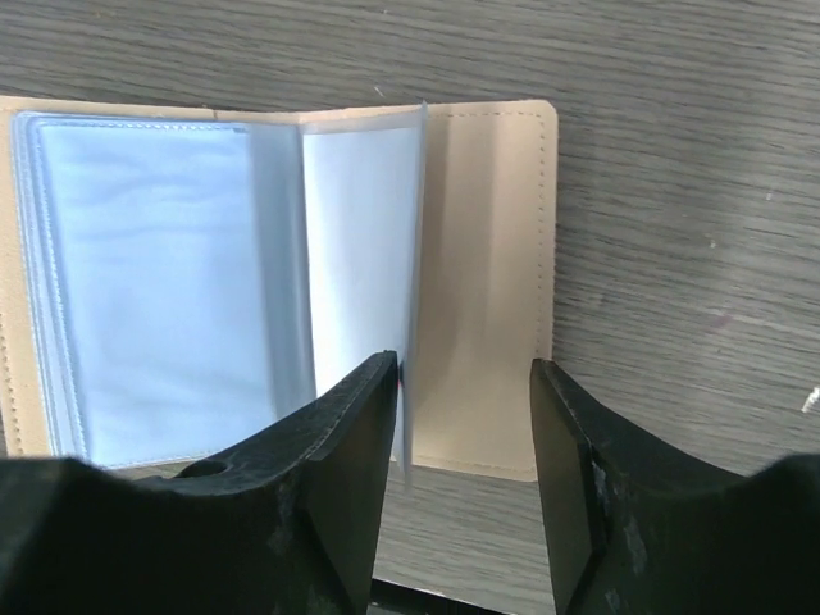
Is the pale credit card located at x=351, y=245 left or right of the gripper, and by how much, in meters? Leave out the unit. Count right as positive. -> -0.032
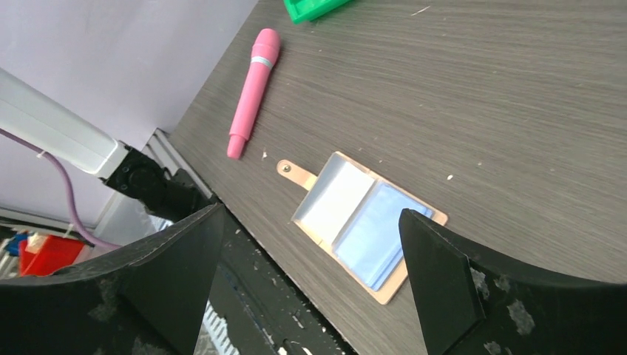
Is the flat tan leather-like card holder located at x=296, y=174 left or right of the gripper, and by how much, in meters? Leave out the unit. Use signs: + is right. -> -0.022
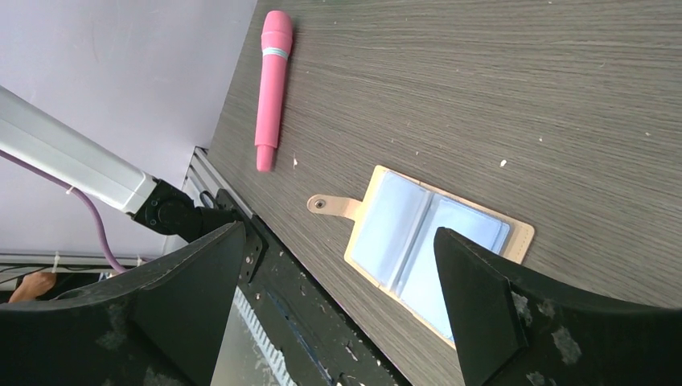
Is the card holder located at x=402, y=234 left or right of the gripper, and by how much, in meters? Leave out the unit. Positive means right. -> +0.054
